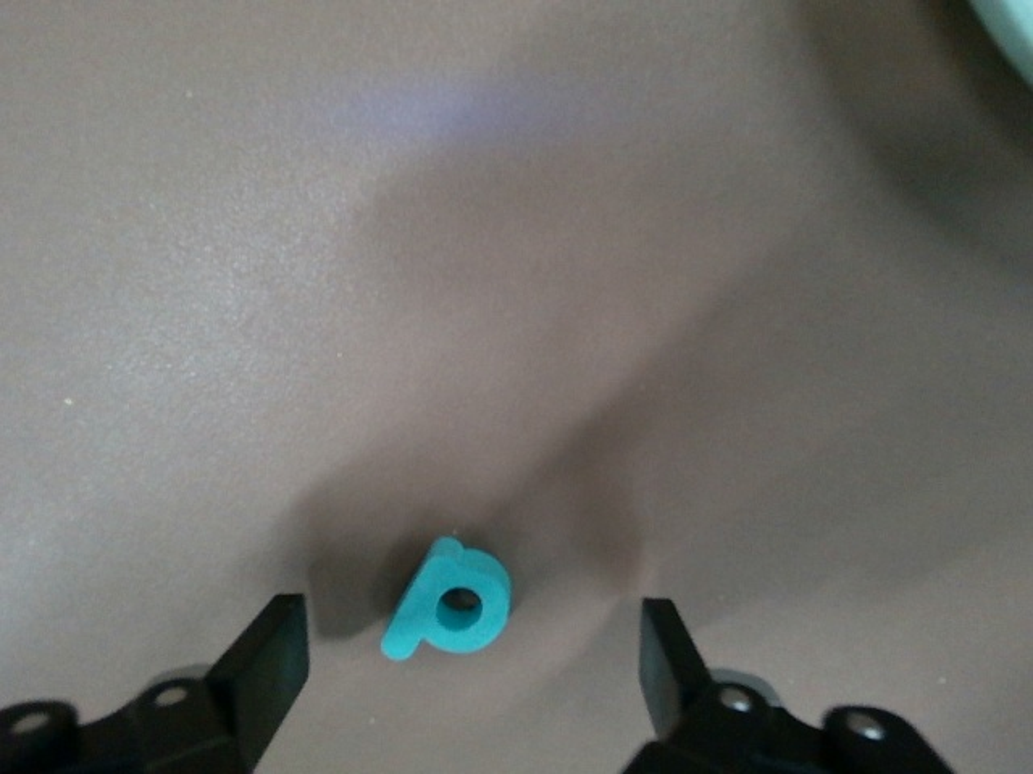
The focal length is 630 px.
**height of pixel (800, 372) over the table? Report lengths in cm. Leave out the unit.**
0.0

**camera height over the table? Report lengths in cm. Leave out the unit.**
13.8

